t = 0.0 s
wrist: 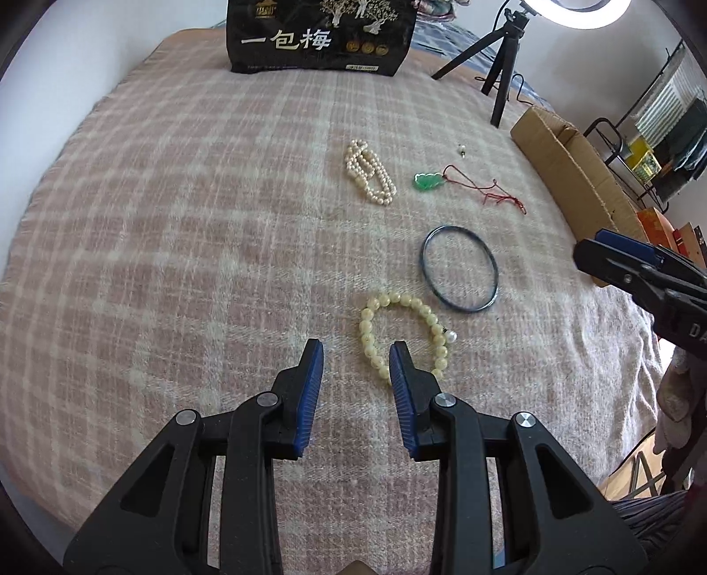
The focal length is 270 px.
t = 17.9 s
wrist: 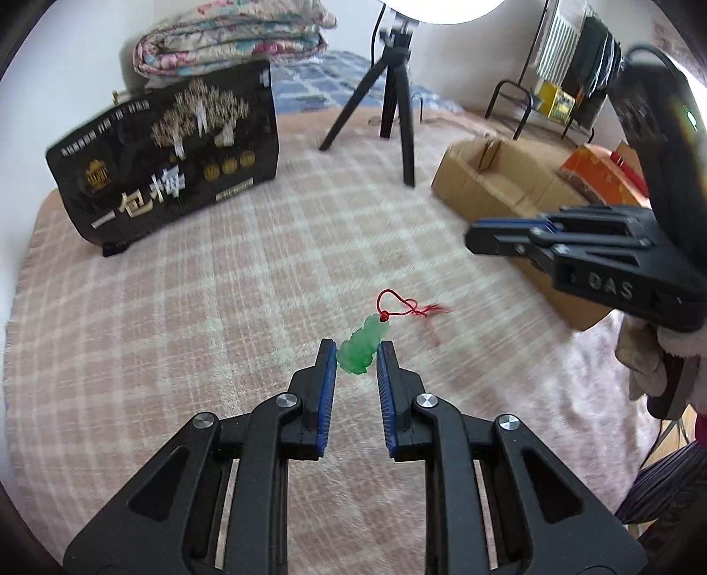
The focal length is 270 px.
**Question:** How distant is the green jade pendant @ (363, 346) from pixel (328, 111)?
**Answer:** 47.1 cm

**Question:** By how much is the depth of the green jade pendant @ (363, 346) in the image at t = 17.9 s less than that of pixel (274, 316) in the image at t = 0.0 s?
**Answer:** 3.7 cm

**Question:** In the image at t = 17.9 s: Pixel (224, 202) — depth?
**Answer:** 26.6 cm

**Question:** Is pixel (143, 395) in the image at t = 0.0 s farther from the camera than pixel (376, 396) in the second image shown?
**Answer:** no

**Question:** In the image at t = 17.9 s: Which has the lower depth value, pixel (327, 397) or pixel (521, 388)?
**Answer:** pixel (327, 397)

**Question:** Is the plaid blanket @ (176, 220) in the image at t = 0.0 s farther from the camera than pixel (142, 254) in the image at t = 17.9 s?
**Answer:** no

